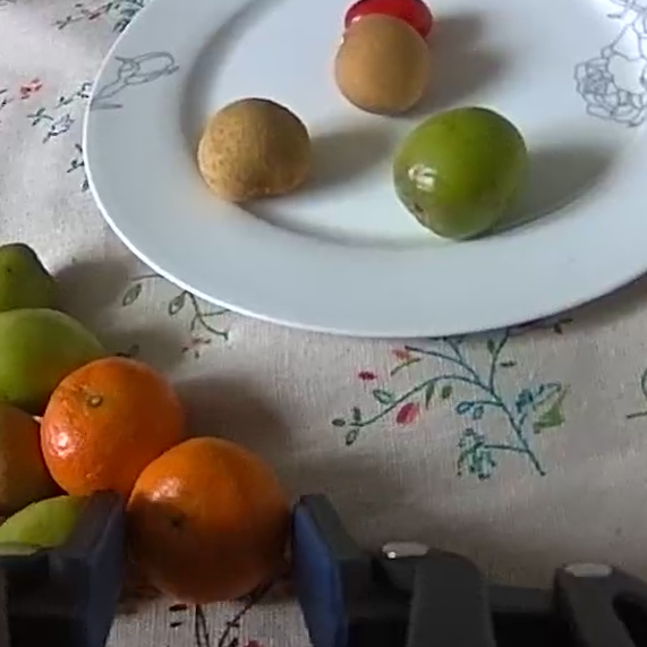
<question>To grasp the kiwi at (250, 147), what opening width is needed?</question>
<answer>~1.2 in</answer>
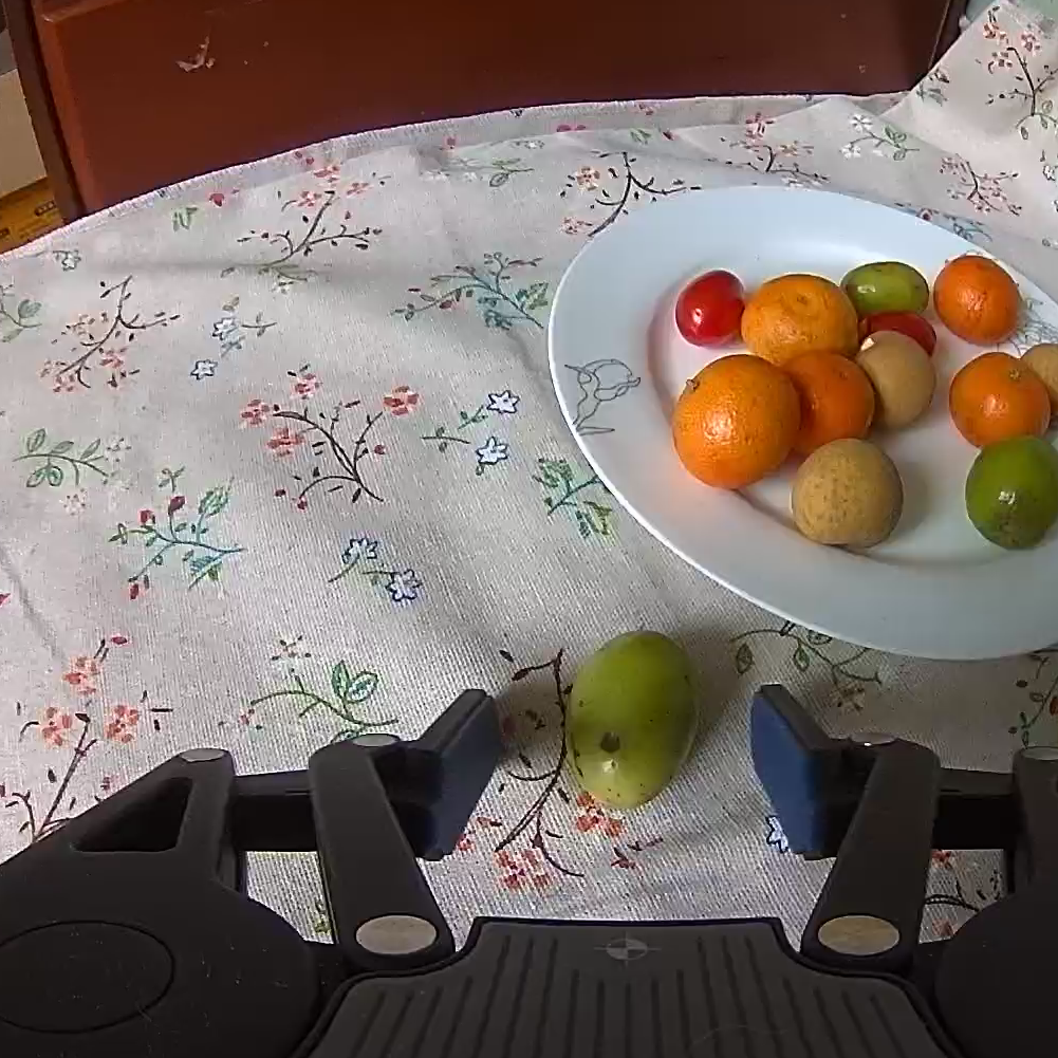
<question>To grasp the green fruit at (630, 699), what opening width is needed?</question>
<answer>~1.0 in</answer>
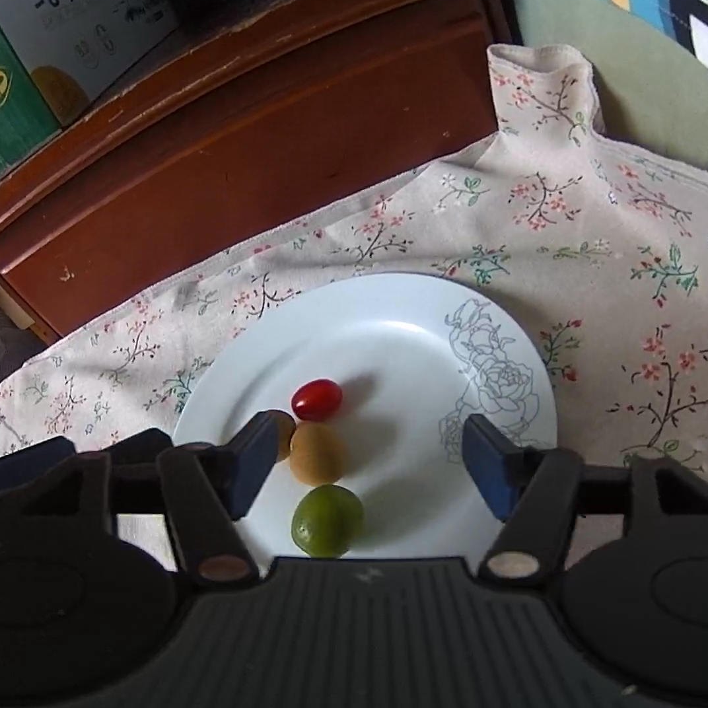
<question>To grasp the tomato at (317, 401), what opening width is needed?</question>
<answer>~1.1 in</answer>
